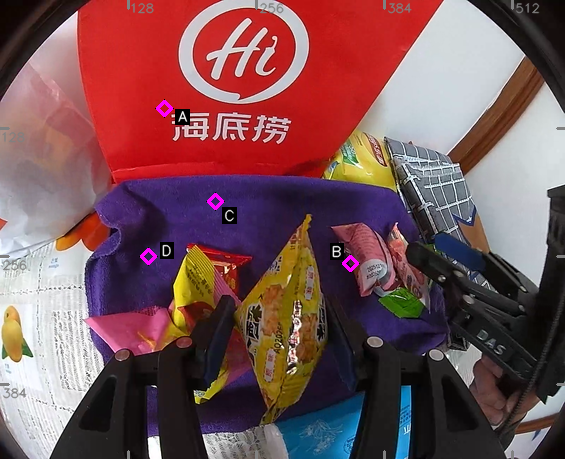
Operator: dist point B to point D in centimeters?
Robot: 18.8
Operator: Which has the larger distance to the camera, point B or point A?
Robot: point B
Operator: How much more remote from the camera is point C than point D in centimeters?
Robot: 3.3
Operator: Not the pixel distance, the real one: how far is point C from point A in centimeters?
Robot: 10.4
